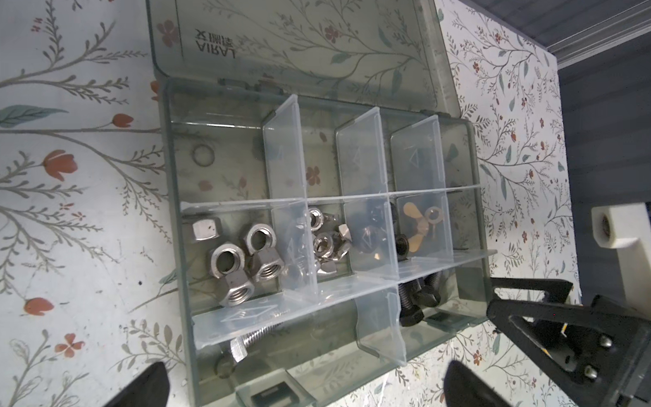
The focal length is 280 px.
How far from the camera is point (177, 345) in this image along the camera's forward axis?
17.5 centimetres

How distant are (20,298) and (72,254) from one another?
0.097 feet

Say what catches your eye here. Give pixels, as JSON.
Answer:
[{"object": "organiser case", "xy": [177, 210]}]

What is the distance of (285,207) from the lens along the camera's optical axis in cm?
20.6

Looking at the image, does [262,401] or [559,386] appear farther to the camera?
[559,386]

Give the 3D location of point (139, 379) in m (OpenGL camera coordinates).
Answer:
(-0.055, -0.049, -0.076)

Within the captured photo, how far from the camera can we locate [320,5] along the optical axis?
0.273 meters

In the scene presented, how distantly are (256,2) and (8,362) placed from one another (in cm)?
27.6

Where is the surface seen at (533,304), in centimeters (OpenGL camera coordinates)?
(15.1, -7.0, -21.2)

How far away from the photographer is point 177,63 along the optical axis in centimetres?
19.4

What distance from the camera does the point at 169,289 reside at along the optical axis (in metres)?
0.176

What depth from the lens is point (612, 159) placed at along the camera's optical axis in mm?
579

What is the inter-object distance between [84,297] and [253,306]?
10.0cm

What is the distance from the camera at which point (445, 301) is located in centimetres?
29.6

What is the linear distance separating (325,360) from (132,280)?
158 mm

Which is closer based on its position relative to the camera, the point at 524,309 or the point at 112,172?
the point at 112,172

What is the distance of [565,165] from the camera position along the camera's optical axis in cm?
58.9
